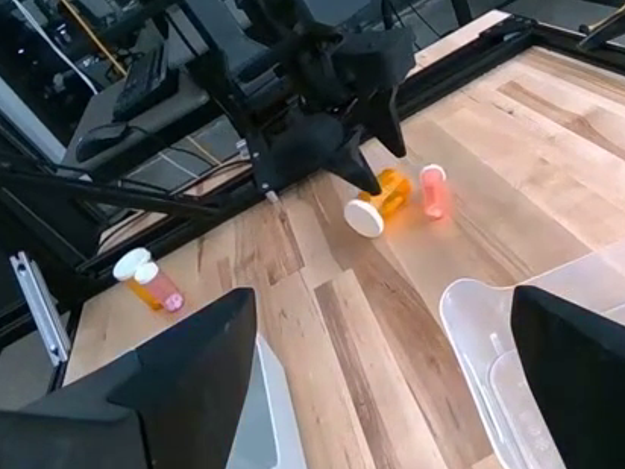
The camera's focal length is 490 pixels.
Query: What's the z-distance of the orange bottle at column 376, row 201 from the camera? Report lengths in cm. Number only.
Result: 49.6
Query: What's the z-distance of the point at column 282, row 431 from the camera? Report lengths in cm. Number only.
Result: 34.0
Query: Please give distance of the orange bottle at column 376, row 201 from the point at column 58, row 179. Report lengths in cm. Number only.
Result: 39.5
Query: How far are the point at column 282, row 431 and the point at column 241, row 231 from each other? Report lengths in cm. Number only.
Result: 34.7
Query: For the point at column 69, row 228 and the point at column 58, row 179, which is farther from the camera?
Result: point at column 69, row 228
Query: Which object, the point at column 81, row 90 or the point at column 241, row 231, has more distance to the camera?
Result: point at column 81, row 90
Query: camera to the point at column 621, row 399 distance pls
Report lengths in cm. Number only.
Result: 6.8
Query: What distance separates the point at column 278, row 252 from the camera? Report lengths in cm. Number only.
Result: 57.5
